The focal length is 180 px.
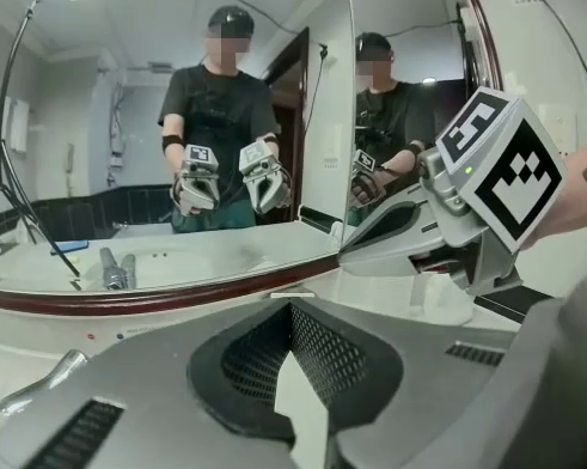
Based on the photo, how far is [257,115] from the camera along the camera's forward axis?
2.147ft

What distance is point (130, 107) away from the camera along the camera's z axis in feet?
4.059

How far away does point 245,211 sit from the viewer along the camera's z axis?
857 millimetres

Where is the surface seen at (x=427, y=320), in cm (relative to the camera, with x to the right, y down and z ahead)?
(29.8, 20.1, 34.5)

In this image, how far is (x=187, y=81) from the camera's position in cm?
50.1

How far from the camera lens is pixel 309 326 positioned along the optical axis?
0.292 ft

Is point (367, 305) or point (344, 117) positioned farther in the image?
point (344, 117)

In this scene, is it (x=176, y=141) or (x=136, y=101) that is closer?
(x=176, y=141)

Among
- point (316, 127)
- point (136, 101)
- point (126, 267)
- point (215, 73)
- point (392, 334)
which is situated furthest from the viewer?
point (136, 101)

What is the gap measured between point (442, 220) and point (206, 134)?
32.42 inches

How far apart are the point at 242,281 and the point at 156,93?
240.2 cm

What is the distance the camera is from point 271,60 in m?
0.983

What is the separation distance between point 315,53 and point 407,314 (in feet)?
3.738

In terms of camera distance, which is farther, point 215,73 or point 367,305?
point 215,73

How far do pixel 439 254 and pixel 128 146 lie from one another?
255.5 centimetres

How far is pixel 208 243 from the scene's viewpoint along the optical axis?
0.709 m

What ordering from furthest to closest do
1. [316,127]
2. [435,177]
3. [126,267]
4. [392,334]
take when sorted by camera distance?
1. [316,127]
2. [126,267]
3. [435,177]
4. [392,334]

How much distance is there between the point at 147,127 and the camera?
145.0cm

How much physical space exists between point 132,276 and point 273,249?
0.471 meters

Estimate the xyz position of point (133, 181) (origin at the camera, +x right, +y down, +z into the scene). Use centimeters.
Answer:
(-189.8, -56.5, 162.0)

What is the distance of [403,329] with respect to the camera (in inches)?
2.71

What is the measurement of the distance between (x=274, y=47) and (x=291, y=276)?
156.6 cm

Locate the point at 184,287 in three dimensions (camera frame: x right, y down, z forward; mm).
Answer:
(-158, 83, 240)
